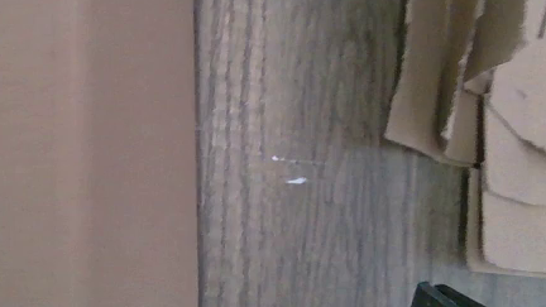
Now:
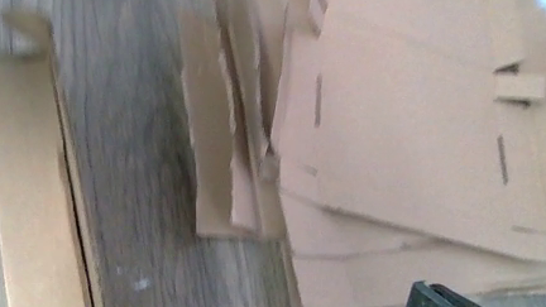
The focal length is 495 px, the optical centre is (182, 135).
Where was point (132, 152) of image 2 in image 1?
[315, 14]
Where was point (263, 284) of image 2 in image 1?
[429, 214]
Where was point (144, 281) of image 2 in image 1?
[301, 176]
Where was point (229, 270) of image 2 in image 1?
[396, 188]
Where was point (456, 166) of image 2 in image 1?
out of view
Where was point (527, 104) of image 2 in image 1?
out of view
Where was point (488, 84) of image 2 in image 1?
out of view
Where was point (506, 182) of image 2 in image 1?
out of view
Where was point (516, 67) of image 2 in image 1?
out of view
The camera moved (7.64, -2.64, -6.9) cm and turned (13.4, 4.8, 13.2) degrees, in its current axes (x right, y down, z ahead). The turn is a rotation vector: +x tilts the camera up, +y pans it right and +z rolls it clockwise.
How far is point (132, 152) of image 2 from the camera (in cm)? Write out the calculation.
Same point in image 1: (315, 14)
Lens distortion: small
Corrected for the turn = (315, 14) rotated by (-13.4, -4.8, -13.2) degrees = (251, 111)
Disparity in x = 251 - 132 = 119 px
Pixels from centre = 251 - 182 = 69 px
Depth = (focal length * move right - pixels from centre * move ahead) / disparity = (495 * 7.64 - 69 * (-6.9)) / 119 = (3781.8 - (-476.1)) / 119 = 4257.9 / 119 = 35.8 cm
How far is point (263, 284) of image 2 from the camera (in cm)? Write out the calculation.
Same point in image 1: (429, 214)
Lens distortion: small
Corrected for the turn = (429, 214) rotated by (-13.4, -4.8, -13.2) degrees = (415, 276)
Disparity in x = 415 - 263 = 152 px
Pixels from centre = 415 - 182 = 233 px
Depth = (focal length * move right - pixels from centre * move ahead) / disparity = (495 * 7.64 - 233 * (-6.9)) / 152 = (3781.8 - (-1607.7)) / 152 = 5389.5 / 152 = 35.5 cm
